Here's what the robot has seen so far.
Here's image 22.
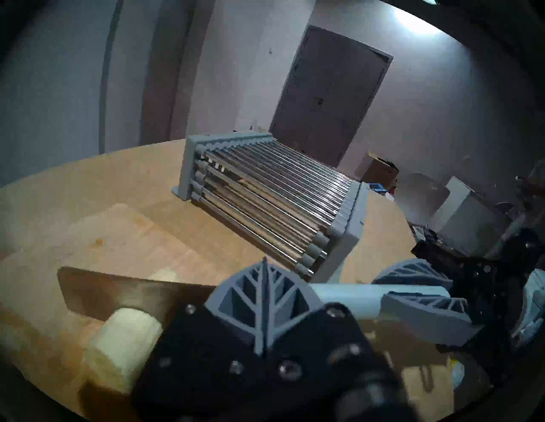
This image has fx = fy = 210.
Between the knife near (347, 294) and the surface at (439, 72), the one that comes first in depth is the knife near (347, 294).
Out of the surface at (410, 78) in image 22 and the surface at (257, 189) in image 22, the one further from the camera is the surface at (410, 78) in image 22.
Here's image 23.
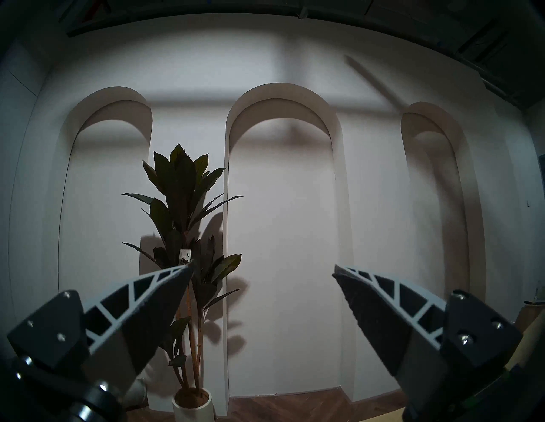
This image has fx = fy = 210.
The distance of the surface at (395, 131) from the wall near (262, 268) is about one hundred forty-one centimetres.
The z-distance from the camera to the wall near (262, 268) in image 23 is one hundred forty centimetres.
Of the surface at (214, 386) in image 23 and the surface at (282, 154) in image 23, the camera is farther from the surface at (282, 154) in image 23.
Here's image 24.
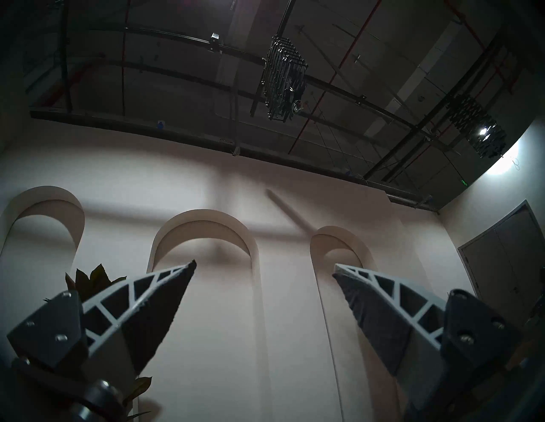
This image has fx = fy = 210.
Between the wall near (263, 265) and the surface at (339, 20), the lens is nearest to the wall near (263, 265).
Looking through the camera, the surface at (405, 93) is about three hundred seventy-eight centimetres away.
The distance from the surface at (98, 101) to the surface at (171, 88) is one hundred thirty-five centimetres.
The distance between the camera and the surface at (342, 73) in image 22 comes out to three hundred twenty-eight centimetres.
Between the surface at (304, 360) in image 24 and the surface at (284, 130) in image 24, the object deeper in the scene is the surface at (284, 130) in image 24.
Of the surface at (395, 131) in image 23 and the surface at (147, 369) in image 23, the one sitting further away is the surface at (395, 131) in image 23.
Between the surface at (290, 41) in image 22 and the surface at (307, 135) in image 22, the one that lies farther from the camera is the surface at (307, 135) in image 22.
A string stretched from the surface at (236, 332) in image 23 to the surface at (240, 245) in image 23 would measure fifty-eight centimetres.
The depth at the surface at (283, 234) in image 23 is one hundred forty-five centimetres.
